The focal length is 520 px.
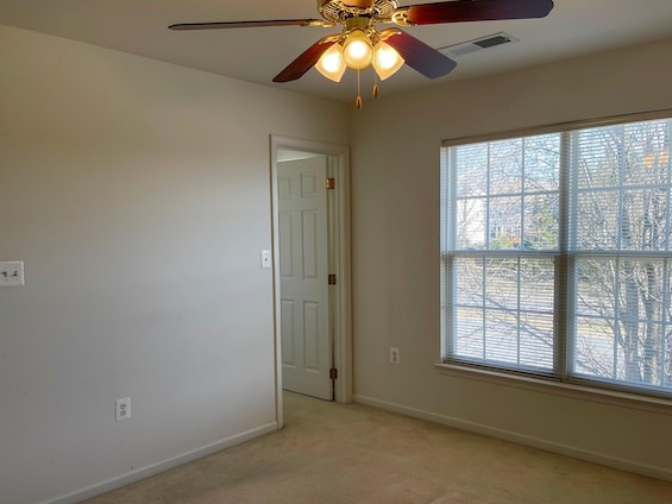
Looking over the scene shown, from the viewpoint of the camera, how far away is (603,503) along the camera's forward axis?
2.57 m

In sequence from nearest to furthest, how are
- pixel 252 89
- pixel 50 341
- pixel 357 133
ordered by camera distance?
pixel 50 341 → pixel 252 89 → pixel 357 133

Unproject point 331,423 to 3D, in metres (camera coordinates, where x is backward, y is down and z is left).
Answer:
(-3.73, 1.24, 0.03)

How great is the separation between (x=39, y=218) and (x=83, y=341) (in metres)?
0.66

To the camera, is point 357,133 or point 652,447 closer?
point 652,447

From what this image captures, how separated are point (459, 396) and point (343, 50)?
2597 mm

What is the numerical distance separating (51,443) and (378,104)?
9.99 feet

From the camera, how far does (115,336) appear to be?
2.81m

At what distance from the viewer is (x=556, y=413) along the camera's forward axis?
318 cm

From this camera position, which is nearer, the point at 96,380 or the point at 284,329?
the point at 96,380

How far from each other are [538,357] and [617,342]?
473mm

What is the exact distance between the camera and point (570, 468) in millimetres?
2959

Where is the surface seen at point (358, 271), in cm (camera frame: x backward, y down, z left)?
(-415, 16, -18)

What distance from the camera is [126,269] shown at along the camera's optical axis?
2.85 m

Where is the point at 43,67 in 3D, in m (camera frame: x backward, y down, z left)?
(-2.55, -0.90, 1.42)

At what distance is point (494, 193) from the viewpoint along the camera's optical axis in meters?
3.43

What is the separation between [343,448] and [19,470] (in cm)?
177

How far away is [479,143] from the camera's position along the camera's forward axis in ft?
11.4

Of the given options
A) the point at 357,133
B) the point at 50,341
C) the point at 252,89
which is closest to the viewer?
the point at 50,341

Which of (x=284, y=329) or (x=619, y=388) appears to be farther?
(x=284, y=329)

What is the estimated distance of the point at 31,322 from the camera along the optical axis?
2.50 m

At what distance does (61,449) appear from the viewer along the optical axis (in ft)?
8.54

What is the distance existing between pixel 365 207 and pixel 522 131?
131 centimetres
